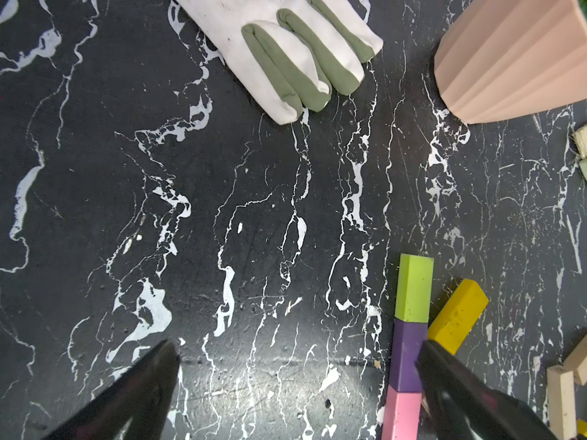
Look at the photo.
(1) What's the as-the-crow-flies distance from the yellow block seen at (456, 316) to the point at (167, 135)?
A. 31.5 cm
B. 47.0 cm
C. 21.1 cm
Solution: A.
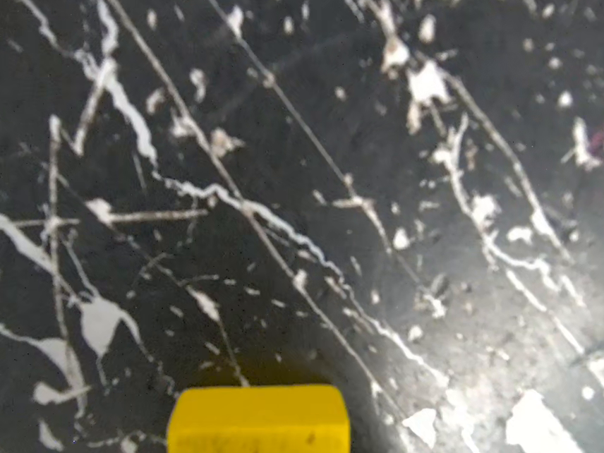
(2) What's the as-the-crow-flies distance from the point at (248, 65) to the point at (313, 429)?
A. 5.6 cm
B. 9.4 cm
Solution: A.
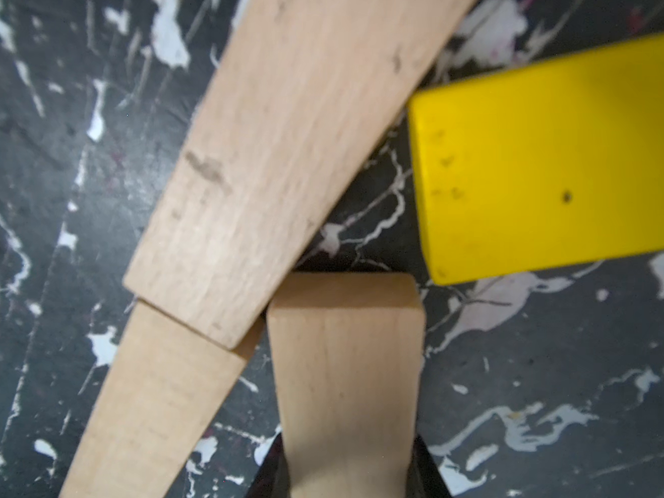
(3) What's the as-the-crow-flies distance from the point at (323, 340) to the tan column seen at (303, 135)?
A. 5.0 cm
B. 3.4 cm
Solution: B.
